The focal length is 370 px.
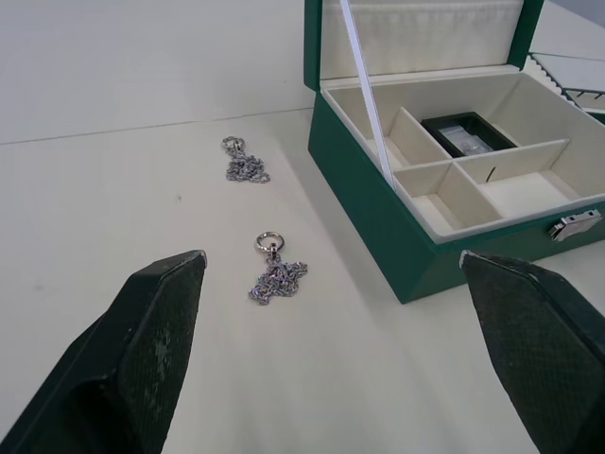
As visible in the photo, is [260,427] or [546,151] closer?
[260,427]

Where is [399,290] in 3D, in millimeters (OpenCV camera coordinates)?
(63, 42, 240)

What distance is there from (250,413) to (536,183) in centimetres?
31.2

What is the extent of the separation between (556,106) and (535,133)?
31mm

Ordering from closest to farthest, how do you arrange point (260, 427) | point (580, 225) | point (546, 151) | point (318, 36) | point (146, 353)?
point (146, 353) < point (260, 427) < point (580, 225) < point (318, 36) < point (546, 151)

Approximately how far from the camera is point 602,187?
1.024ft

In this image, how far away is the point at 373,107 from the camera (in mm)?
231

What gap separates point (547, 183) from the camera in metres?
0.339

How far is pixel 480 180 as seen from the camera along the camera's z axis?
0.321 metres

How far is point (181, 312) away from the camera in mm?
83

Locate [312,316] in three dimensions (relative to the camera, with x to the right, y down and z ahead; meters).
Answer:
(0.006, 0.057, 0.234)

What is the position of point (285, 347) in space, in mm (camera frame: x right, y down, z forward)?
(-10, 72, 220)

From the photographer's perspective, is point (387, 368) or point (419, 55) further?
point (419, 55)

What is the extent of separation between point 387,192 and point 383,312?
0.252 ft

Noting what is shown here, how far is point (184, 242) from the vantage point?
0.259 m

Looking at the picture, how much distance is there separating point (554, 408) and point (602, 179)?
33.0 centimetres

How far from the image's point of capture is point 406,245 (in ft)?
0.725

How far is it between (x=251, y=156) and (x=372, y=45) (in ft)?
0.452

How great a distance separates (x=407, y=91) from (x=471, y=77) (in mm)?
71

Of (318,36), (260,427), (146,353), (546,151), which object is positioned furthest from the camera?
(546,151)

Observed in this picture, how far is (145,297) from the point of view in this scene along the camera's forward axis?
0.227 ft

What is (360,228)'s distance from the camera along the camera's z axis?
0.272 meters
